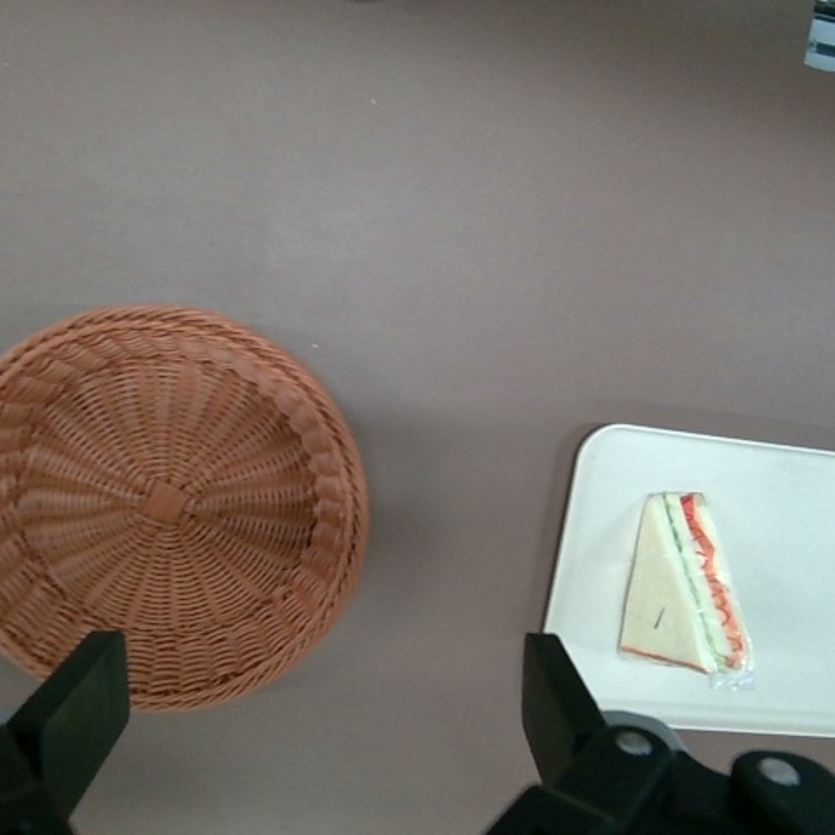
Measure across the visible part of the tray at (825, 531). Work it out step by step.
Real size: about 26.5 cm
Edges: (726, 728), (763, 444)
Size in the image = sqrt((763 - 726)^2 + (728 - 444)^2) = 286 px
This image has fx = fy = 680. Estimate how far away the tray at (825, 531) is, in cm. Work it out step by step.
Depth = focal length * real size / size in the image = 680 * 26.5 / 286 = 63.0 cm
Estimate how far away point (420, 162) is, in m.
0.503
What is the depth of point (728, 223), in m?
0.539
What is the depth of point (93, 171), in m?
0.478
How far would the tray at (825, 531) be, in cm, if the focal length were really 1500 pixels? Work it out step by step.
Depth = focal length * real size / size in the image = 1500 * 26.5 / 286 = 139.0 cm
